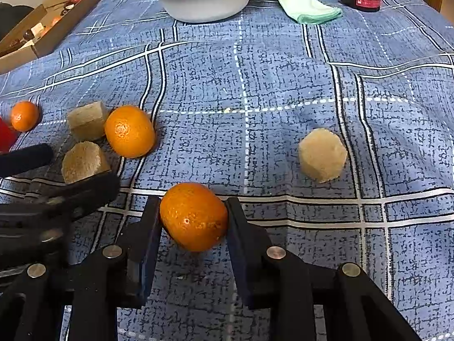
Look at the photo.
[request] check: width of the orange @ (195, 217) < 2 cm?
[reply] no
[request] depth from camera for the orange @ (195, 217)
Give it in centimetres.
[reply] 9.7 cm
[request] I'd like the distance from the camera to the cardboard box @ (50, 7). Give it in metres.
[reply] 0.559 m
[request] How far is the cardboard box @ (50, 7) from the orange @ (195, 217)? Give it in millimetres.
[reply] 720 mm
